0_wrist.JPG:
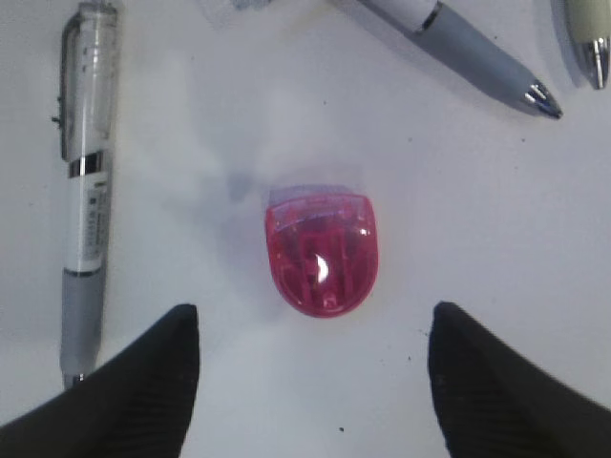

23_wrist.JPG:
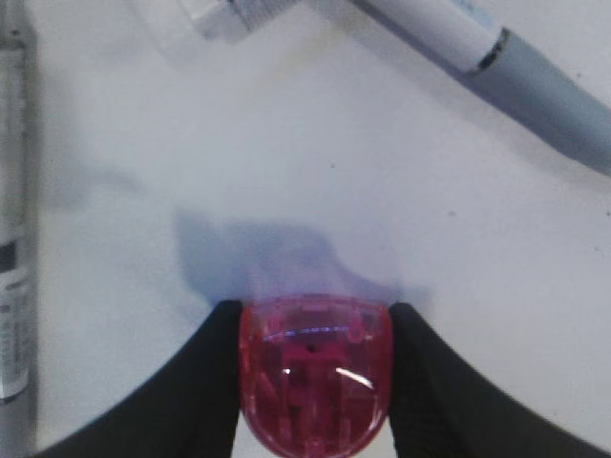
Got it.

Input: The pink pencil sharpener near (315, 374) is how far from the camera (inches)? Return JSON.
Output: {"estimate_in": 4.3}
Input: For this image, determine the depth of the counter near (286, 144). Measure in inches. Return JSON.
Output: {"estimate_in": 4.3}
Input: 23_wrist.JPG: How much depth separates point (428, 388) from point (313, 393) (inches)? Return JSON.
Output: {"estimate_in": 1.0}
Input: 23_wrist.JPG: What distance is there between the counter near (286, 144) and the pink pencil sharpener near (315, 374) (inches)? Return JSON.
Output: {"estimate_in": 2.1}
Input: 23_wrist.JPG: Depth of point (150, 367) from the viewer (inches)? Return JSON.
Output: {"estimate_in": 4.9}
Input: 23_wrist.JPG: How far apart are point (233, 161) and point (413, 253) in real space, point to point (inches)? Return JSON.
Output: {"estimate_in": 2.0}
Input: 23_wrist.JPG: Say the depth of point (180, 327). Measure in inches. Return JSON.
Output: {"estimate_in": 4.8}
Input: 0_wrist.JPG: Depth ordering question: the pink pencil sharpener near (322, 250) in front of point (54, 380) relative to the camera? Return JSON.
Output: {"estimate": true}
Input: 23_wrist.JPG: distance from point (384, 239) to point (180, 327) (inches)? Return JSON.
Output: {"estimate_in": 2.2}
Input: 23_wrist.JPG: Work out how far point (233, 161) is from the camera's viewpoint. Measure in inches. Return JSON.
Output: {"estimate_in": 4.3}
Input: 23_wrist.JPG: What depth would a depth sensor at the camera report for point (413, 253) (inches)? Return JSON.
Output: {"estimate_in": 4.7}
